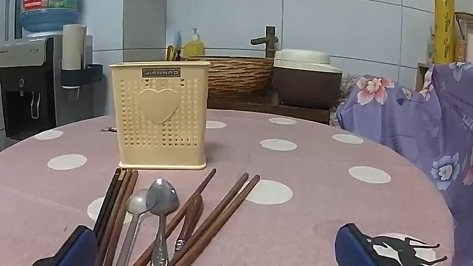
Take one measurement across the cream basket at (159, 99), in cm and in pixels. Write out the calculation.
Real size: about 13.2 cm
Edge pixels: (116, 115), (205, 115)
Apparent size = 205 - 116 = 89 px
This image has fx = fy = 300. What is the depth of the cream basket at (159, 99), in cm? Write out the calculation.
Depth = focal length * real size / apparent size = 300 * 13.2 / 89 = 44.5 cm
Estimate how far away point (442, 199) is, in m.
0.332
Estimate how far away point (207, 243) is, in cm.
27.4
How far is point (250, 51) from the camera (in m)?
1.399
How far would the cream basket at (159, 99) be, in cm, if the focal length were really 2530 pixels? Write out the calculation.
Depth = focal length * real size / apparent size = 2530 * 13.2 / 89 = 375.2 cm
